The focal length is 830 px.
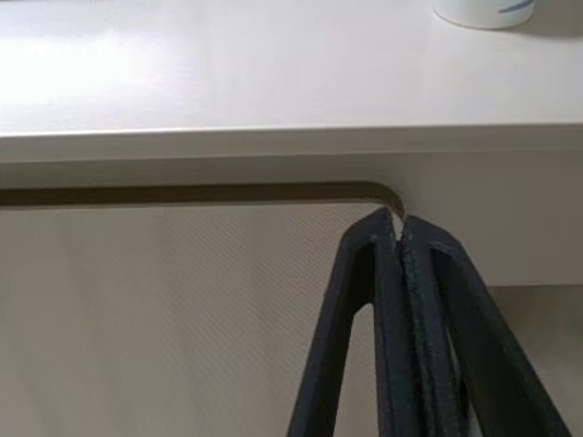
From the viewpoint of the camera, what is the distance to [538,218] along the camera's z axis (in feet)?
1.277

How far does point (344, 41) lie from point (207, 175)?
0.102m

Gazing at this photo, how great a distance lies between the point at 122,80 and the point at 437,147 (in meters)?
0.150

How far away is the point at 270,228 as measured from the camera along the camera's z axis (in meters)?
0.385

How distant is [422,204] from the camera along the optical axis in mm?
389

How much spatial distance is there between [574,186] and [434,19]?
117 millimetres

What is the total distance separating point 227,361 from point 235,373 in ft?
0.033

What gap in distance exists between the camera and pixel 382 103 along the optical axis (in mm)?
370

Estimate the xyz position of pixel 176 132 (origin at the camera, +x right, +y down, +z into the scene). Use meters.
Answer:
(-0.048, -0.037, 0.360)

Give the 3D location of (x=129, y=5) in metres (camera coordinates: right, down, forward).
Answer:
(-0.086, -0.114, 0.456)

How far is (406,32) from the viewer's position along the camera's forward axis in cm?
42.1

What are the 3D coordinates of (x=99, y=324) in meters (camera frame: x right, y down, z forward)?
(-0.098, 0.055, 0.428)

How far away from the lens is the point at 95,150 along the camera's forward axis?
1.197 ft

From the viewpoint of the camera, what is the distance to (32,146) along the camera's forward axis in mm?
365

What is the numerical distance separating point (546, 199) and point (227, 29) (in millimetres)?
181

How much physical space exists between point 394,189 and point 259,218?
6.4 centimetres

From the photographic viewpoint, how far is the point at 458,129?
14.02 inches

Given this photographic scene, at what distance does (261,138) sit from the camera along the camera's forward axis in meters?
0.360
